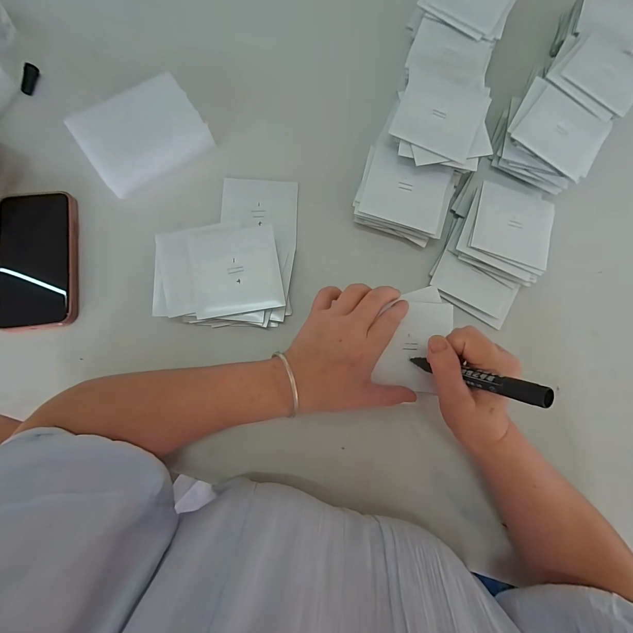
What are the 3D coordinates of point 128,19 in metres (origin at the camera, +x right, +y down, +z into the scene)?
(-0.261, -0.413, 0.424)

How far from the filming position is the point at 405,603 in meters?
0.205

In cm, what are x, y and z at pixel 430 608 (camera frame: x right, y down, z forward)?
(7.7, 19.7, 20.6)

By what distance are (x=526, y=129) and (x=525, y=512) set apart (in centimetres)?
40.2

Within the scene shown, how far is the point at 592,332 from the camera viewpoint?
370 mm

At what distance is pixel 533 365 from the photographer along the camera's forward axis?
369 millimetres

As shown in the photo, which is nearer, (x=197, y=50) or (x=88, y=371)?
(x=88, y=371)

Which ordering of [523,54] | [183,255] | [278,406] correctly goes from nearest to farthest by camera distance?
[278,406] → [183,255] → [523,54]

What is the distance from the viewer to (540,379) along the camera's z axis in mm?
365

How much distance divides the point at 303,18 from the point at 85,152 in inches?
21.22

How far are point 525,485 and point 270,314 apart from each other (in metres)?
0.282

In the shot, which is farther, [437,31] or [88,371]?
[437,31]

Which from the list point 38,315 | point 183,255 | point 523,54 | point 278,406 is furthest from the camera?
point 523,54

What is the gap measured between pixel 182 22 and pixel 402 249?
0.504 metres

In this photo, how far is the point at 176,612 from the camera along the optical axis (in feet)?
0.553

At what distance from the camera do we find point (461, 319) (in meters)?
0.376

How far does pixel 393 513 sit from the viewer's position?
326 millimetres

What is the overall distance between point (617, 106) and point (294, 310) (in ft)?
1.466

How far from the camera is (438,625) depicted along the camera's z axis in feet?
0.651

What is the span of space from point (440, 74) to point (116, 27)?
43.7 centimetres

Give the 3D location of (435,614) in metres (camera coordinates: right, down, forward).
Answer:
(0.079, 0.199, 0.204)

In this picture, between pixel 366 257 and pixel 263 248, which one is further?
pixel 366 257

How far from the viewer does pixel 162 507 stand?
0.884 feet
